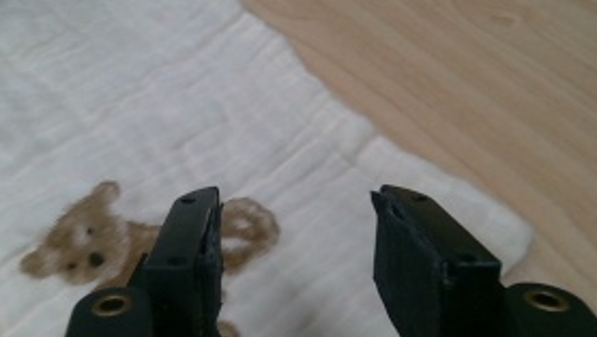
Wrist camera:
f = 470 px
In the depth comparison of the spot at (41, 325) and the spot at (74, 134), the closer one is the spot at (41, 325).
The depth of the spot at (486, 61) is 7.8in.
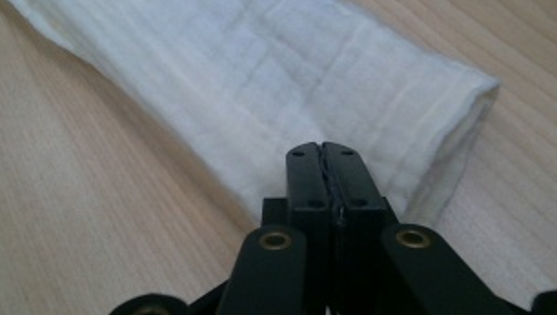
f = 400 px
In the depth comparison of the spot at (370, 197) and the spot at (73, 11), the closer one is the spot at (370, 197).
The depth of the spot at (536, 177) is 4.5in.
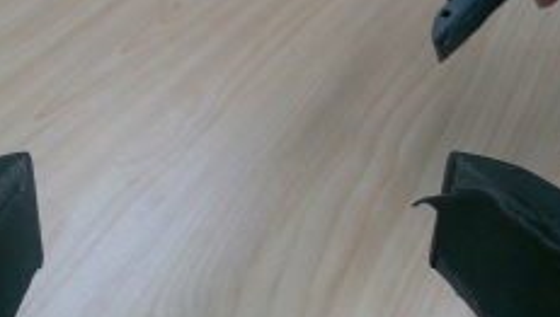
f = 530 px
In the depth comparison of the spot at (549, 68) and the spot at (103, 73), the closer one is the spot at (103, 73).
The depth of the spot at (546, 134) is 14.2in.
